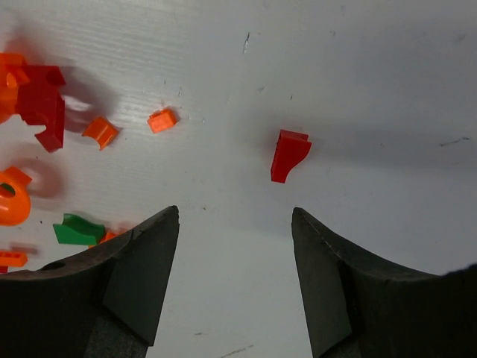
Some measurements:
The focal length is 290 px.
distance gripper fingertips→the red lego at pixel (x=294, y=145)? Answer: About 63 mm.
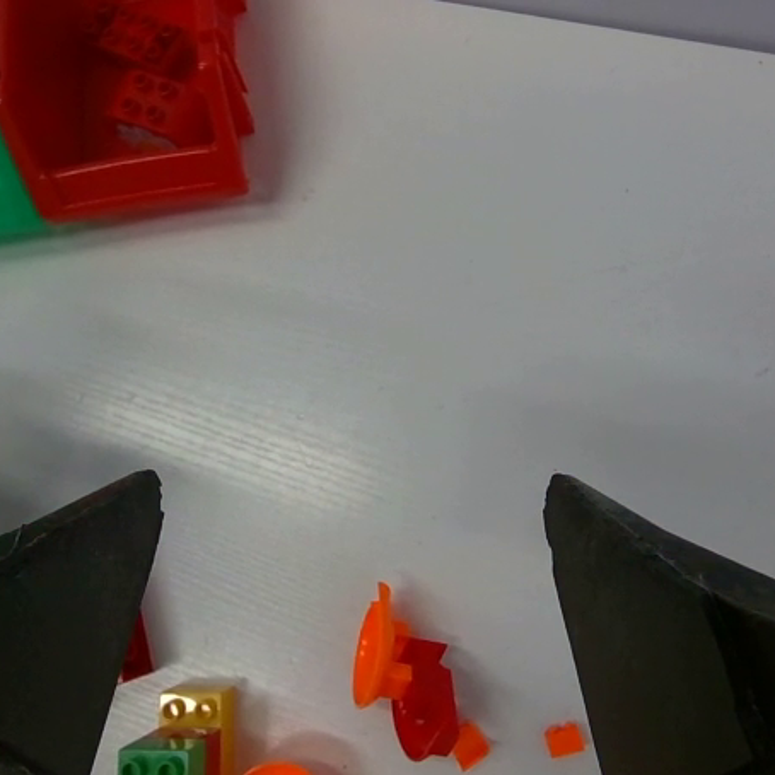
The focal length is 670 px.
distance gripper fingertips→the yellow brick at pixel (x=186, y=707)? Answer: About 229 mm.
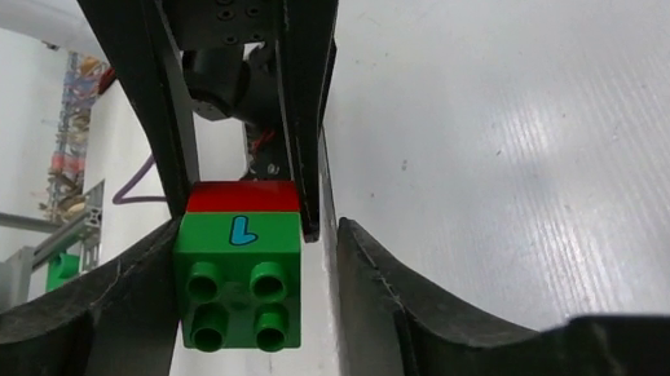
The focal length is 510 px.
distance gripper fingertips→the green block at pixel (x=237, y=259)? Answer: About 28 mm.
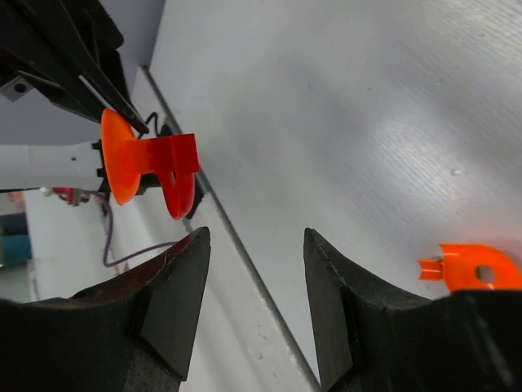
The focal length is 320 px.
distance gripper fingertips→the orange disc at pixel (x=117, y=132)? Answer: About 78 mm.
